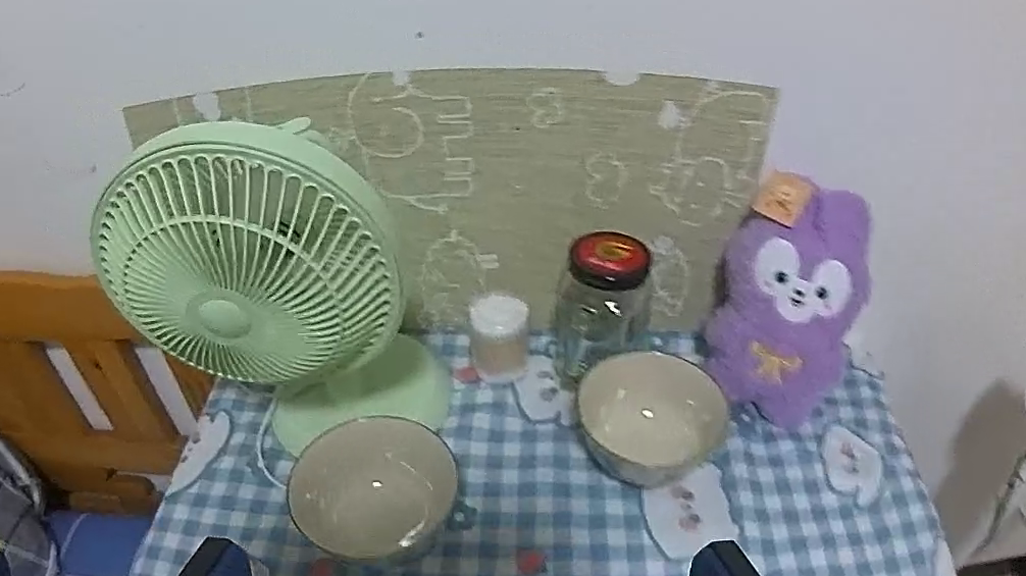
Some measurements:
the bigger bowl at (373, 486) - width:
0.127 m.
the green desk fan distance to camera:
0.326 m.
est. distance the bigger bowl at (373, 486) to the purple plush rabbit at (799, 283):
0.396 m.
